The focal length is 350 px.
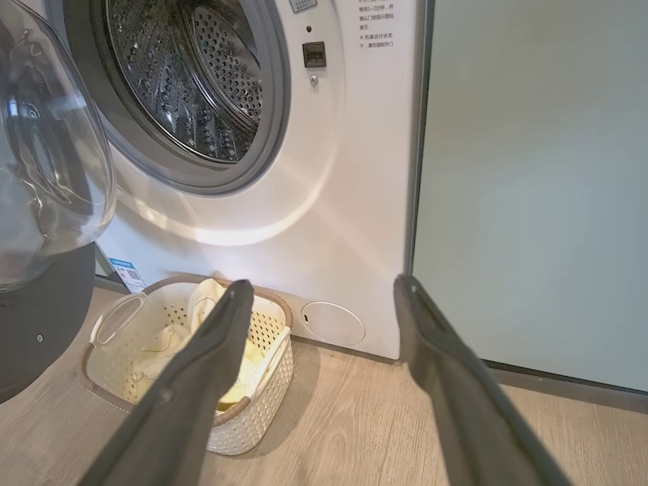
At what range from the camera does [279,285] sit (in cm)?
54.0

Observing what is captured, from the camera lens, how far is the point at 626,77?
0.24m

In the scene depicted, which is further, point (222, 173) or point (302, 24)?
point (222, 173)

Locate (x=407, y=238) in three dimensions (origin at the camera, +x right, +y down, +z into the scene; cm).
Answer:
(9.6, -0.5, 40.2)

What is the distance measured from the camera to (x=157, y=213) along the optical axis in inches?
21.52

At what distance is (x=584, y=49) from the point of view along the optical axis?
0.792ft

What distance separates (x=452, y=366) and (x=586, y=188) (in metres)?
0.32

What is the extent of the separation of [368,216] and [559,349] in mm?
302

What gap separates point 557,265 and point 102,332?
2.015ft

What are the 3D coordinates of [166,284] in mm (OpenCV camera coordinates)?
(-277, 72, 595)

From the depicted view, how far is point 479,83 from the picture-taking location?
0.28 meters

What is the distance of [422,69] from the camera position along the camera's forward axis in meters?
0.29

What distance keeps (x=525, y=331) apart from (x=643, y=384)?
175 millimetres

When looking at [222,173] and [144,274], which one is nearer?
[222,173]

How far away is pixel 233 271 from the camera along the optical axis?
0.56 meters

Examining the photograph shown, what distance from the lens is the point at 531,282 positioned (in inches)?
15.01

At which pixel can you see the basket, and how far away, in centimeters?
(248, 420), 42.7 centimeters

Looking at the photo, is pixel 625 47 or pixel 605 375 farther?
pixel 605 375
